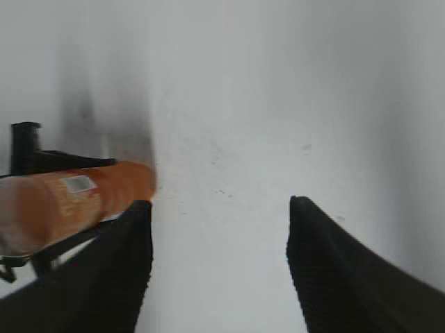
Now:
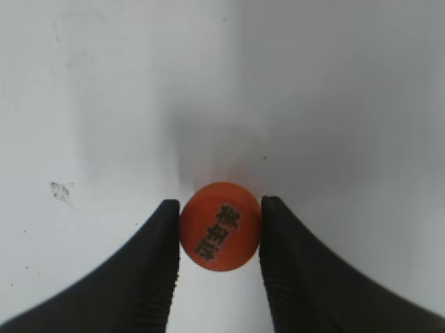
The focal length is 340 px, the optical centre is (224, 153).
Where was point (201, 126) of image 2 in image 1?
[384, 191]
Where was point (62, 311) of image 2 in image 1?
on the gripper
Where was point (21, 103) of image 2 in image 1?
[316, 182]
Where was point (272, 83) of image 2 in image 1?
[412, 176]
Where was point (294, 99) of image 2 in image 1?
[420, 181]
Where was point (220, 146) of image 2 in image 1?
[391, 198]
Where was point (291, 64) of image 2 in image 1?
[419, 170]
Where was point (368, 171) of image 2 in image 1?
out of view
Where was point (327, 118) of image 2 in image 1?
[434, 188]
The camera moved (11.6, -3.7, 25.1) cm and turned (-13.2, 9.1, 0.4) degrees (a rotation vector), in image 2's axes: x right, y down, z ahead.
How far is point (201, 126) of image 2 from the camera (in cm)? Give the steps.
Match in image 1: (384, 191)
Lens distortion: small
Corrected for the turn = (384, 191) rotated by (13.2, -9.1, -0.4) degrees = (322, 111)
Parallax in x = 322 - 201 = 121 px
Pixels from centre = 322 - 224 = 98 px
Depth = (focal length * move right - pixels from centre * move ahead) / parallax = (340 * 11.6 - 98 * 25.1) / 121 = (3944 - 2459.8) / 121 = 1484.2 / 121 = 12.3 cm
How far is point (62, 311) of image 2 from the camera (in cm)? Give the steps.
Match in image 1: it moves with the camera, so can't triangulate
Depth ~ 6.0 cm
